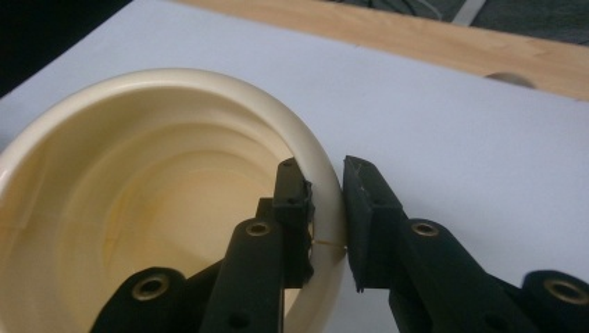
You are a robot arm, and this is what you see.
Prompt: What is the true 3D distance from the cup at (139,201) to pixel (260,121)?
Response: 88 millimeters

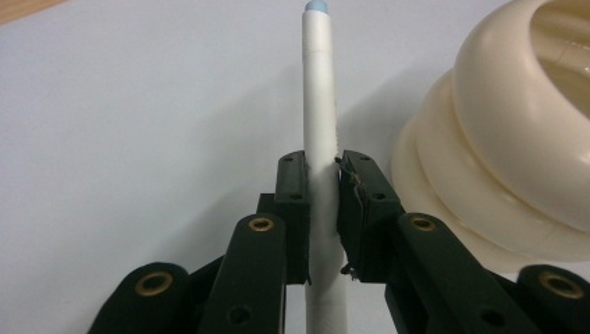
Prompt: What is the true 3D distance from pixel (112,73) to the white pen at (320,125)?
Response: 173 millimeters

